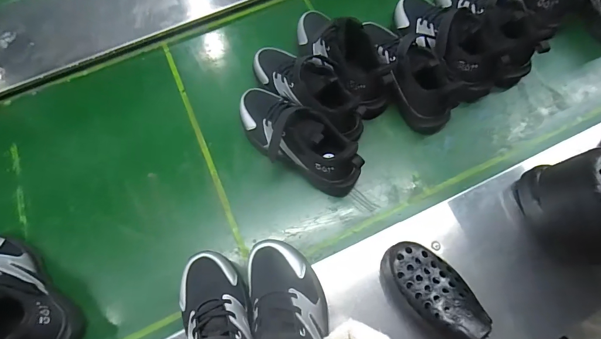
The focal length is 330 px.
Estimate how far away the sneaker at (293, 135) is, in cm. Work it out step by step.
Edges: (240, 100), (359, 176)
Actual size parallel to the image plane ≈ 24.4 cm
Size in pixels = √((359 - 240)² + (176 - 100)²) = 141 px
Distance from the camera = focal length × actual size / size in pixels = 330 × 24.4 / 141 = 57.1 cm
